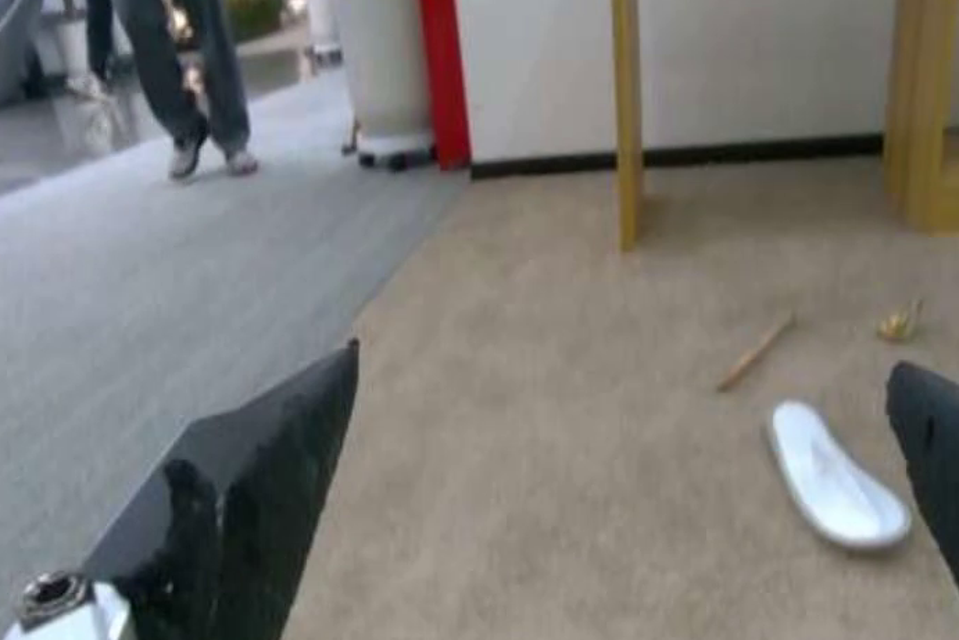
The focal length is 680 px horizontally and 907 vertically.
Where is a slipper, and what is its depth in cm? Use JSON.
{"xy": [836, 492], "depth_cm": 79.8}
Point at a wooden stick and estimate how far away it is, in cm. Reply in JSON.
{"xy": [757, 350], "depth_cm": 111.4}
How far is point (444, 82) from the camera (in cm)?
221.8
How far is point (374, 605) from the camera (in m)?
0.776
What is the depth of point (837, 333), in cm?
115.9
